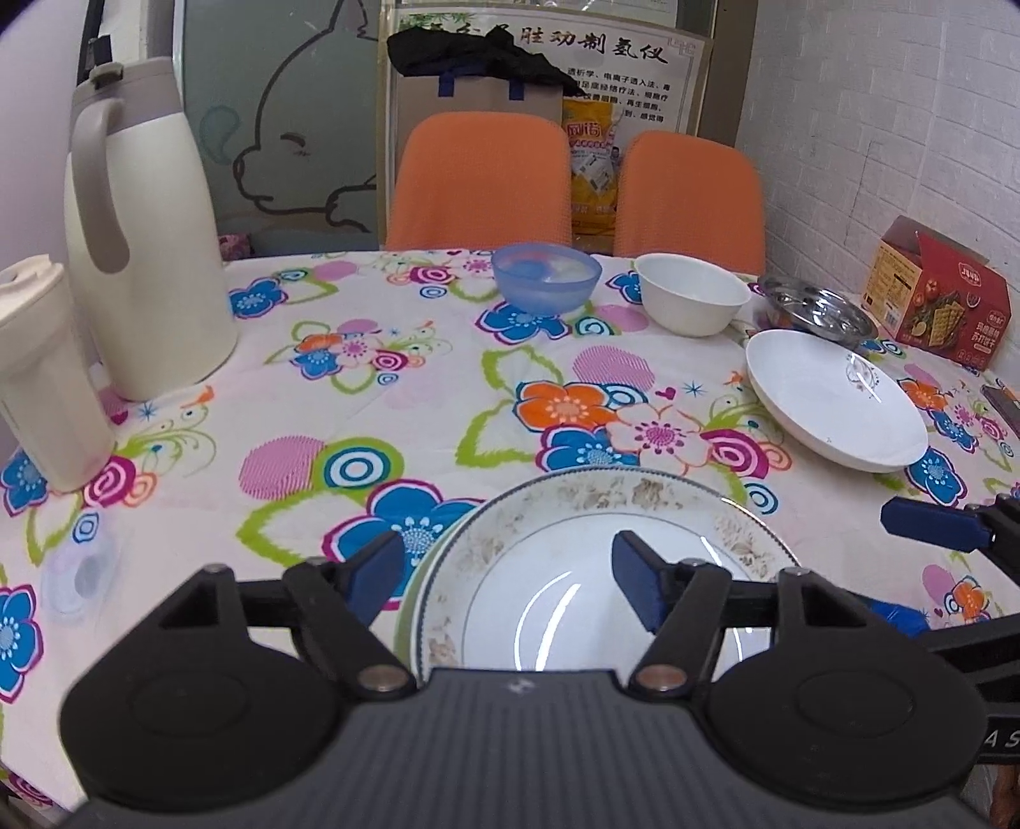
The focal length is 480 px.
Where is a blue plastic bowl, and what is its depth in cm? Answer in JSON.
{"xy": [543, 266], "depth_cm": 45.8}
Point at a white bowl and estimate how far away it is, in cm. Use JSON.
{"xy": [677, 306], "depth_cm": 38.9}
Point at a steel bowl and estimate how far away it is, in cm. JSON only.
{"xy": [823, 312], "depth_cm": 45.2}
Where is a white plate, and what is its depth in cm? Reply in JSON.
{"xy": [823, 393], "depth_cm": 37.2}
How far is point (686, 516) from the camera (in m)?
0.227
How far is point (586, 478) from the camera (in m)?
0.227
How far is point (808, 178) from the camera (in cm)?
92.5
